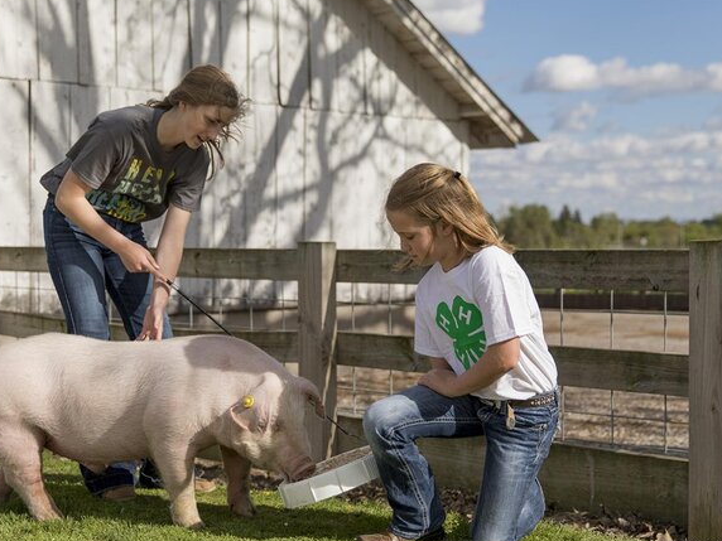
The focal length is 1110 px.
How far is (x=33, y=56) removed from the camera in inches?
383

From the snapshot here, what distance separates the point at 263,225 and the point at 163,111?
21.2ft

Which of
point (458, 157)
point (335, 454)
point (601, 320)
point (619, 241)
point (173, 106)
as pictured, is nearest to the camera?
point (173, 106)

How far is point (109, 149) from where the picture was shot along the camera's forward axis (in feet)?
16.5

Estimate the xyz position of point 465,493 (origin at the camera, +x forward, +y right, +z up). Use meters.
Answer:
(5.81, 0.54, -1.16)

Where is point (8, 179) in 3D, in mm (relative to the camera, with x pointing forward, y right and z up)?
(9554, -3048, 785)

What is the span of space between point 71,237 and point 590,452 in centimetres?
270

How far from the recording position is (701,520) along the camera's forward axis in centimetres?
486

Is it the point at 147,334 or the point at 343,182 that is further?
the point at 343,182

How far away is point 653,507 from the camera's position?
510 centimetres

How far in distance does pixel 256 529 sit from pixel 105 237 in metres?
1.47

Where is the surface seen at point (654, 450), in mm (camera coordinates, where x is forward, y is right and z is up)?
(6864, 1799, -1107)

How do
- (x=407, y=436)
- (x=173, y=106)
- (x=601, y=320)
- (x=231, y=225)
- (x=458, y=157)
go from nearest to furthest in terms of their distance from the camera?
1. (x=407, y=436)
2. (x=173, y=106)
3. (x=231, y=225)
4. (x=458, y=157)
5. (x=601, y=320)

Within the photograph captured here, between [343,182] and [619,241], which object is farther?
[619,241]

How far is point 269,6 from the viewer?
38.2 feet

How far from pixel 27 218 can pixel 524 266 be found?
560cm

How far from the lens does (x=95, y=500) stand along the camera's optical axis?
5.45 metres

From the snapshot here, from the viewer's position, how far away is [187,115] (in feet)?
16.8

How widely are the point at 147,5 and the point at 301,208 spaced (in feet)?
9.04

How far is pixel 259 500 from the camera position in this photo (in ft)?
18.2

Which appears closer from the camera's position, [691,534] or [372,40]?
[691,534]

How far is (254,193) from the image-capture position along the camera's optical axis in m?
11.6

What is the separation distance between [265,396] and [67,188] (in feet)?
4.41
